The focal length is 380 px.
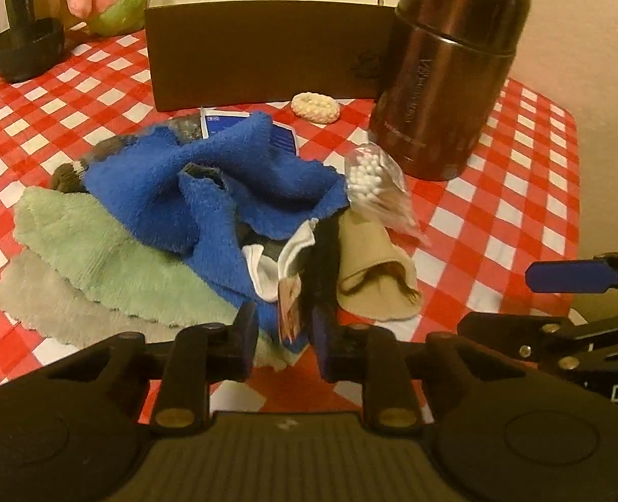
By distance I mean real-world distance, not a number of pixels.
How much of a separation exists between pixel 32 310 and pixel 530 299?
377 mm

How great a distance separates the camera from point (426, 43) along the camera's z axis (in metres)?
0.25

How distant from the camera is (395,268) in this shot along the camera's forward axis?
0.25 metres

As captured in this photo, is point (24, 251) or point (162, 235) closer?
point (162, 235)

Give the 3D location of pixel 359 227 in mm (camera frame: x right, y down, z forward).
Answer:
(34, -15, 251)

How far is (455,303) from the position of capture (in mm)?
268

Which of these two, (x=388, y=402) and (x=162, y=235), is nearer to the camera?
(x=388, y=402)

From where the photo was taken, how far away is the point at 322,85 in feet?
1.27

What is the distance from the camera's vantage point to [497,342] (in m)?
0.14

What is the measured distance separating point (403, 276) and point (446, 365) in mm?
170

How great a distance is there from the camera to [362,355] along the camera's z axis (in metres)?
0.10

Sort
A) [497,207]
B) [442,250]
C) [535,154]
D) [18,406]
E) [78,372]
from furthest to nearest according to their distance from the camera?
[535,154], [497,207], [442,250], [78,372], [18,406]

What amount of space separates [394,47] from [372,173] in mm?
120

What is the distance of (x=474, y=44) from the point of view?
234mm

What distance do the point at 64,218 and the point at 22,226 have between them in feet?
0.13

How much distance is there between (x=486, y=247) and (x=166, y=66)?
13.41 inches

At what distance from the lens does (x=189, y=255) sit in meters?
0.23

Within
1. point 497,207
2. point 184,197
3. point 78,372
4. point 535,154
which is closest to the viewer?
point 78,372

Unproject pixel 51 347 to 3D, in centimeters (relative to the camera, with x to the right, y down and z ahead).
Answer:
(-16.5, 6.7, 20.1)

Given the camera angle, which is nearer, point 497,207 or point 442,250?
point 442,250

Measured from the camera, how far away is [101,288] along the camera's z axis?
0.22 meters

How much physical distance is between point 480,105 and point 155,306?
295 mm

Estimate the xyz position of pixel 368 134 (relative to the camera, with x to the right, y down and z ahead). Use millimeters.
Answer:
(61, -116, 367)
